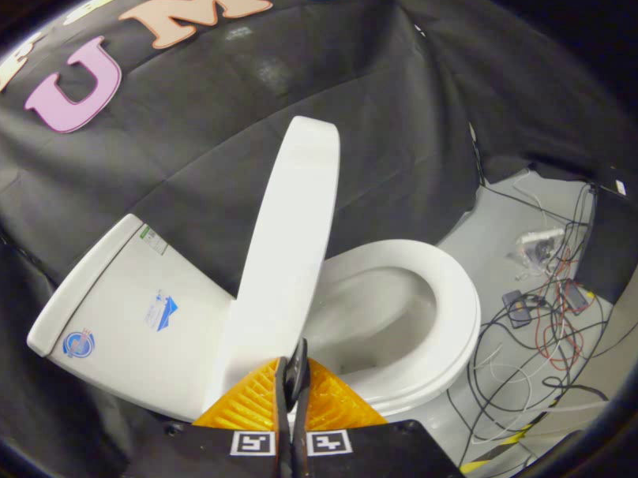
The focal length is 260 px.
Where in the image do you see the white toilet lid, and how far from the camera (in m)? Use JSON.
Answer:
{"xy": [288, 243], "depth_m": 0.123}

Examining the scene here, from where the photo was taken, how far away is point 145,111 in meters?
0.441

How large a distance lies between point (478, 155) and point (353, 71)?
0.698 meters

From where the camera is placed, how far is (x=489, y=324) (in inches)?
22.41

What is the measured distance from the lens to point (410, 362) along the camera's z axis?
268mm

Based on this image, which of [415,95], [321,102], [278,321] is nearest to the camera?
[278,321]

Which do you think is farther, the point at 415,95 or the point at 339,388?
the point at 415,95

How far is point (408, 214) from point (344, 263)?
0.472m

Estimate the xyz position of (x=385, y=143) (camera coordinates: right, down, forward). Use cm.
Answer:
(20.1, -32.7, 70.3)

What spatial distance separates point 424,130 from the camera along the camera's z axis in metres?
0.729

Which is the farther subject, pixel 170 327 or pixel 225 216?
pixel 225 216

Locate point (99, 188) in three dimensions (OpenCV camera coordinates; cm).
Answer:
(-54.0, -16.6, 46.2)

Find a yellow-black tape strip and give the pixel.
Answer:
(493, 452)

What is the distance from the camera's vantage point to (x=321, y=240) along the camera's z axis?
124 millimetres

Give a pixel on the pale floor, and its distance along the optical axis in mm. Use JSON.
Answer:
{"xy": [493, 235], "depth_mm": 802}

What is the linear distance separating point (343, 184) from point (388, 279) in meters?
0.376

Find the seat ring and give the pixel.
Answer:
[454, 305]

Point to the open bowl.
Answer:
[376, 322]

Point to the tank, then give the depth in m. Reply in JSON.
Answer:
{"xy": [129, 313], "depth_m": 0.300}

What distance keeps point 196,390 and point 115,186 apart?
56.3 centimetres

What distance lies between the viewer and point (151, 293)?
36.0 centimetres

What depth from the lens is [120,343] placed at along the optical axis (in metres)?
0.257

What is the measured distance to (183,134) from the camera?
19.99 inches
